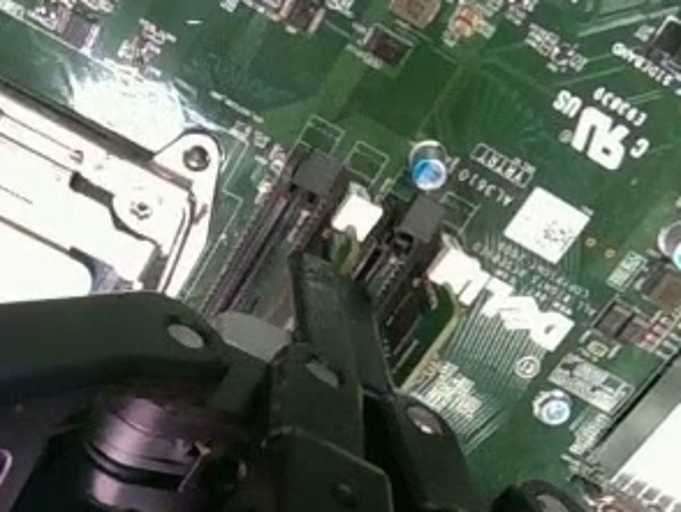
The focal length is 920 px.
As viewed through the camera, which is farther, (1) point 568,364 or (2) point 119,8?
(1) point 568,364

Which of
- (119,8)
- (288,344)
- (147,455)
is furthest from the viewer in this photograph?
(119,8)

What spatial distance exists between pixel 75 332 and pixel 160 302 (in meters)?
0.020

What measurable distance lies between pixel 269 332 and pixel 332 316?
14 millimetres

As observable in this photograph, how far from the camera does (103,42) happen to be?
0.169 metres

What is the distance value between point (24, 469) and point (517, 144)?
11.5cm

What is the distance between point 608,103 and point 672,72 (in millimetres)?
12

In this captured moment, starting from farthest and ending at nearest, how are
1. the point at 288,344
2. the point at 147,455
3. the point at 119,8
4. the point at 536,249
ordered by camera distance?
1. the point at 536,249
2. the point at 119,8
3. the point at 288,344
4. the point at 147,455

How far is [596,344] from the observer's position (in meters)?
0.197

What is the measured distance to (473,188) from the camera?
183mm

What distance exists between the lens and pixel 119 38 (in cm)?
16.9

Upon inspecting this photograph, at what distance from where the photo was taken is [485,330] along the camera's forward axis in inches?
7.68

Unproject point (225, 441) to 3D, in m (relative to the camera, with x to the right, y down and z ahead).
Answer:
(-0.015, 0.024, 0.116)

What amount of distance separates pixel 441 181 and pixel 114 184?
0.061m

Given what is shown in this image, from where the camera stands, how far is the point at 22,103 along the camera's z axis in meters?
0.169

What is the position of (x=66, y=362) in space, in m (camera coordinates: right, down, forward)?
(-0.030, 0.011, 0.097)

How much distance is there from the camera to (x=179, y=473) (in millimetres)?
114

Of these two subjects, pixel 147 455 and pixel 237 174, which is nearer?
pixel 147 455

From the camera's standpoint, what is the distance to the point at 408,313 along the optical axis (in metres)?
0.176

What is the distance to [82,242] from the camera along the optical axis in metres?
0.177

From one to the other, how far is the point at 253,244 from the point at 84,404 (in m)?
0.084

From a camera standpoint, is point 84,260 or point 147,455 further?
point 84,260

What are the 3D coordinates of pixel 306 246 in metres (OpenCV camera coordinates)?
(-0.007, -0.002, 0.185)
